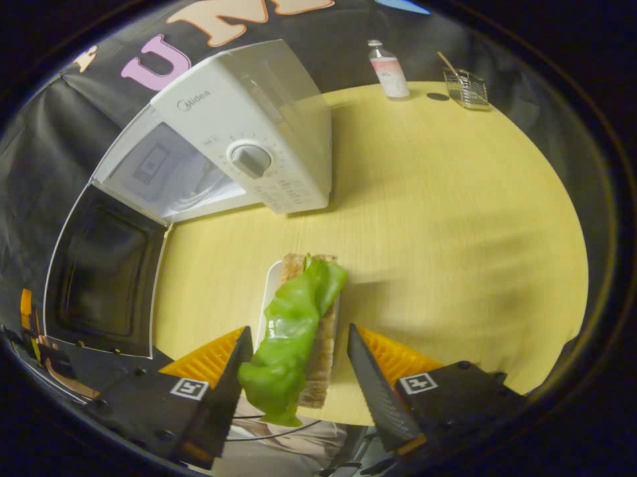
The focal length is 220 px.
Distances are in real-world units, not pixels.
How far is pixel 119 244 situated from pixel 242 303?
30.0 centimetres

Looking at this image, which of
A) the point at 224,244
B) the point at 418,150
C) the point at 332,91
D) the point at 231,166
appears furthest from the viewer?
the point at 332,91

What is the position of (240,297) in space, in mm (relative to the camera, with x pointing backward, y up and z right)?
(-273, -93, -107)

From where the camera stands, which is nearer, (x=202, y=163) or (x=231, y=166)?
(x=231, y=166)

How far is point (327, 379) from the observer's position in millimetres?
102

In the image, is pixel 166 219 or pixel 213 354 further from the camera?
pixel 166 219

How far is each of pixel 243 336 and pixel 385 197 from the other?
0.24 meters

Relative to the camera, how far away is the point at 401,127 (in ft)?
1.03

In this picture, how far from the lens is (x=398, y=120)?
0.33 metres

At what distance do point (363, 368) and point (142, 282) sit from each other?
44.7 cm

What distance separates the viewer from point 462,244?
0.651 ft

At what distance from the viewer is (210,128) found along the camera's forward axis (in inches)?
5.71

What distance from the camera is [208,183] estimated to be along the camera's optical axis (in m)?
0.36

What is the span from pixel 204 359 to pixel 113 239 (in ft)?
1.29

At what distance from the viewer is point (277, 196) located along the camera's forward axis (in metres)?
0.24

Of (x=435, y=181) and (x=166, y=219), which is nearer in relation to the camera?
(x=435, y=181)

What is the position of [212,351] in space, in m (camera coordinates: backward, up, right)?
(-0.093, -0.072, -0.057)

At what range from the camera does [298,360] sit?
0.09 metres

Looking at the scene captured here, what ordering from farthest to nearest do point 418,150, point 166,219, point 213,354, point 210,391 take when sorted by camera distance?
1. point 166,219
2. point 418,150
3. point 213,354
4. point 210,391

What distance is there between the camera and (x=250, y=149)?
17.0 centimetres

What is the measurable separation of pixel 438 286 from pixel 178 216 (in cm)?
46.8

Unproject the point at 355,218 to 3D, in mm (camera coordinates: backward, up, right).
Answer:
(-264, 29, 47)

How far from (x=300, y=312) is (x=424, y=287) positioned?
149 mm
